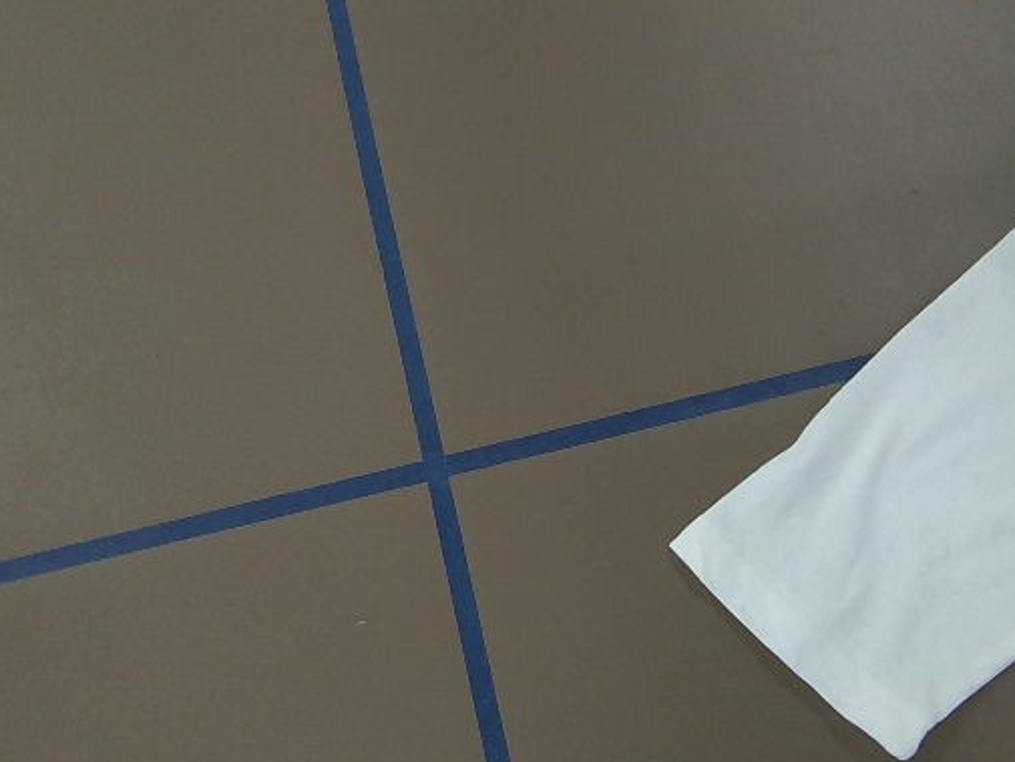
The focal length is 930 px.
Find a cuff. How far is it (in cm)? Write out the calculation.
Pixel: (796, 634)
Edges: (687, 528), (918, 743)
Span in the image = √((918 - 687)² + (743 - 528)²) = 316 px
Physical span ≈ 13.1 cm
Depth = focal length · physical span / span in the image = 930 · 13.1 / 316 = 38.6 cm
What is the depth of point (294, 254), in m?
0.45
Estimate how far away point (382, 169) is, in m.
0.47
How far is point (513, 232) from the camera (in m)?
0.46
